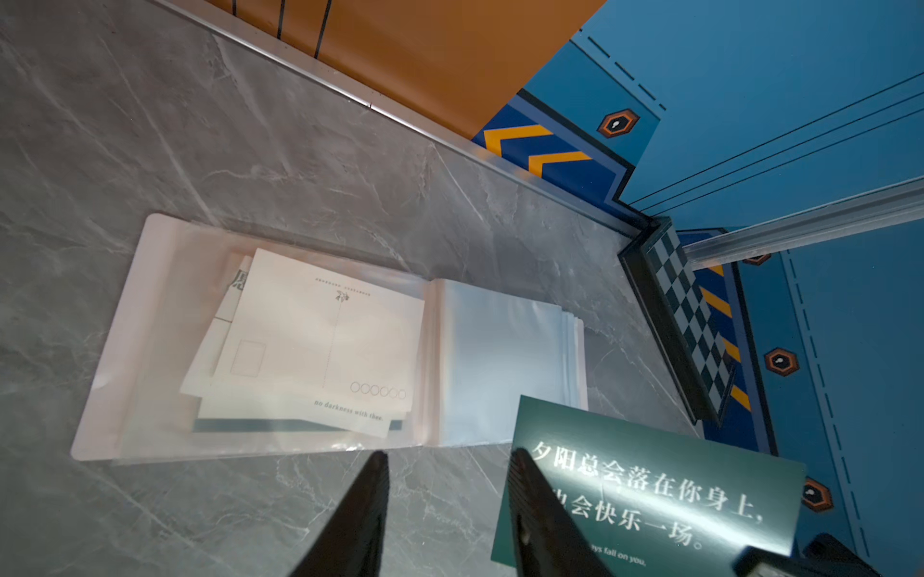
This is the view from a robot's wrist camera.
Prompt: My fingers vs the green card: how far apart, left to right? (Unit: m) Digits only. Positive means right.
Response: +0.113

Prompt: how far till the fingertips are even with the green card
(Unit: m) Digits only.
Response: 0.039

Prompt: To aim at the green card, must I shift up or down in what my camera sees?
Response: down

